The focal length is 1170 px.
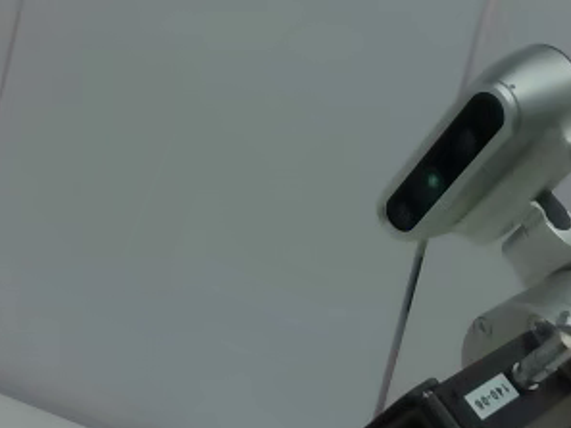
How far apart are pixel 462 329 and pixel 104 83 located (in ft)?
1.143

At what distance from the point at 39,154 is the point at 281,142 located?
0.703ft

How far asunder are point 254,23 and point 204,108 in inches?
3.01

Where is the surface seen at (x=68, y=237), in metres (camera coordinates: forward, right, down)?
(0.960, -0.180, 0.019)

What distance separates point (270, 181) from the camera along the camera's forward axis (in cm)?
90.6

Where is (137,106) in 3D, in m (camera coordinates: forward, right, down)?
(0.944, -0.120, -0.088)

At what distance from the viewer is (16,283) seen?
3.200 ft

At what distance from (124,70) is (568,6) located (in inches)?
13.58

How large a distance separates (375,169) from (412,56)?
0.285 feet

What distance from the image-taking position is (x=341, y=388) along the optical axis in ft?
2.896

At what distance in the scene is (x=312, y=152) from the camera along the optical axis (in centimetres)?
89.5

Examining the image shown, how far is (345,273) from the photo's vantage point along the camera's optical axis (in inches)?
34.83

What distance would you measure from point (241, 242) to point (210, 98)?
0.117m

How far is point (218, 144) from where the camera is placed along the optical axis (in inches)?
36.21

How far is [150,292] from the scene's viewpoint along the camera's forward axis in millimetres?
935

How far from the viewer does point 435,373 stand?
861mm

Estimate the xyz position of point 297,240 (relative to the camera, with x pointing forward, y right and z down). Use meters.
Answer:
(0.897, 0.009, 0.021)

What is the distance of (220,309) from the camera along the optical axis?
91.6 centimetres
